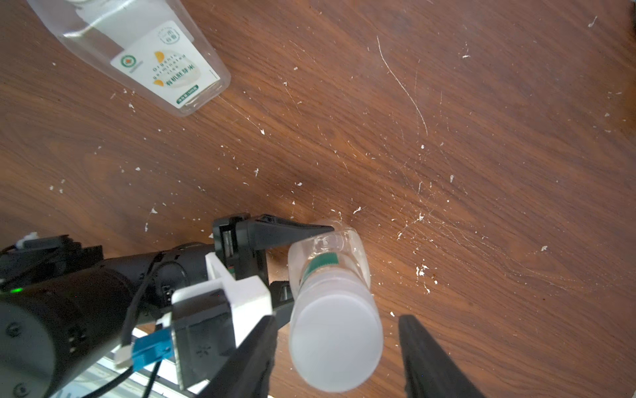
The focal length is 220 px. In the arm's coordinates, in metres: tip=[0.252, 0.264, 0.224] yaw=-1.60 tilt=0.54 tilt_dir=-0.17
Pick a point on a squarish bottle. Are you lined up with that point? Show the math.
Squarish bottle: at (142, 40)
Spot straight below the gripper: (316, 252)
Error right in the picture ≈ -0.144 m
Error up in the picture ≈ 0.172 m
Picture right, in the arm's axes = (cos(yaw), sin(yaw)) = (cos(-1.60), sin(-1.60)) = (-0.029, -1.000)
Picture up, in the arm's axes = (-sin(yaw), cos(yaw)) = (1.000, -0.029)
Move = error right * picture right + error up * picture up = -0.144 * (-0.029, -1.000) + 0.172 * (1.000, -0.029) = (0.176, 0.139) m
Goal = tip + move = (0.252, 0.264) + (0.176, 0.139) = (0.428, 0.403) m
Distance to move = sqrt(0.176^2 + 0.139^2) = 0.224 m
Lined up (within 0.02 m)? 0.224 >= 0.02, so no
